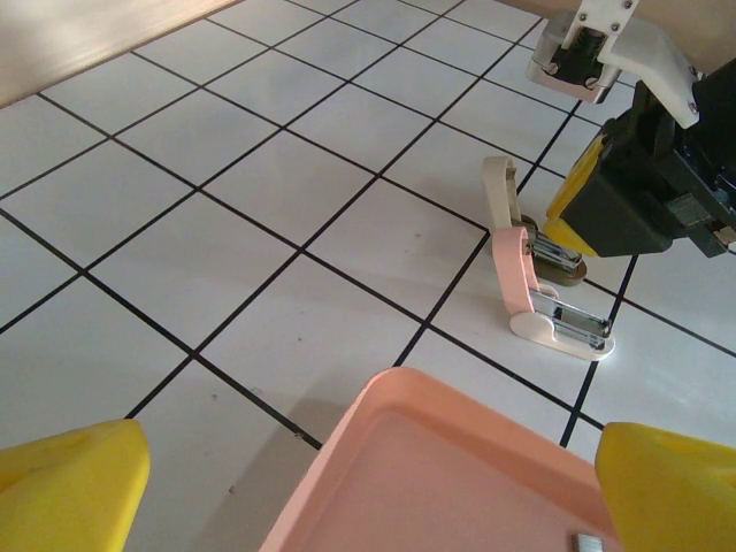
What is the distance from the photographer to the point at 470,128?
0.420 metres

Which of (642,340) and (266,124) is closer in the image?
(642,340)

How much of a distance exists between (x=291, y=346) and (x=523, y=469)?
0.143 m

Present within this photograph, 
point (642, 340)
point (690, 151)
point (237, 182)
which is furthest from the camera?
point (237, 182)

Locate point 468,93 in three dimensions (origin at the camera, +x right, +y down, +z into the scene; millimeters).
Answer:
(104, -186, 456)

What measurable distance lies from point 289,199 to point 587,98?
0.212 meters

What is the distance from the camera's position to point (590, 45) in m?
0.197

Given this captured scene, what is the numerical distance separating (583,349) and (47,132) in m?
0.438

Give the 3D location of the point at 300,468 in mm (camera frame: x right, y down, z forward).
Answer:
(-33, 97, 232)

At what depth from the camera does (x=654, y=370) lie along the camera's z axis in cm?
28.2

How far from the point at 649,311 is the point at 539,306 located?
0.309 feet

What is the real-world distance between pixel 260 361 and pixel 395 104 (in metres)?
0.289

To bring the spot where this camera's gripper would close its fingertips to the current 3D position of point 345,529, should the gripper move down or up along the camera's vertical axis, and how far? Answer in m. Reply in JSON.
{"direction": "down", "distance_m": 0.085}

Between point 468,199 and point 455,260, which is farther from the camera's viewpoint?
point 468,199

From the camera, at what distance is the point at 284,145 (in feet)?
1.260

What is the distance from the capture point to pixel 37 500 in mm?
65

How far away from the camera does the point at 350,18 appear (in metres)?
0.533

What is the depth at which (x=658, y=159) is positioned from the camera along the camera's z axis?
19.7cm

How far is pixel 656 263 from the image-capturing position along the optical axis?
33.6 centimetres

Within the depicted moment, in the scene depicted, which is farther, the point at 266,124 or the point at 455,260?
the point at 266,124

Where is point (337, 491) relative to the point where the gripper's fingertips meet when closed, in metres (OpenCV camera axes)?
(-0.015, 0.071, 0.130)

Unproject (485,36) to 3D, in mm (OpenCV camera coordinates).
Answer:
(143, -288, 536)

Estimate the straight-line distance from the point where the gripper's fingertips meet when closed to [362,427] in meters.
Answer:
0.152

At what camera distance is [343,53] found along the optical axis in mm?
484

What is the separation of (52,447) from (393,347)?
21.3cm

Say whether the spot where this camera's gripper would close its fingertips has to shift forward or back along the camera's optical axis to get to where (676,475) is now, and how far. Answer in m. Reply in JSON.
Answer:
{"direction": "back", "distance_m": 0.022}

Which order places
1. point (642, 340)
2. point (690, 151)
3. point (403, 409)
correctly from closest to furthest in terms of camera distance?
point (690, 151)
point (403, 409)
point (642, 340)
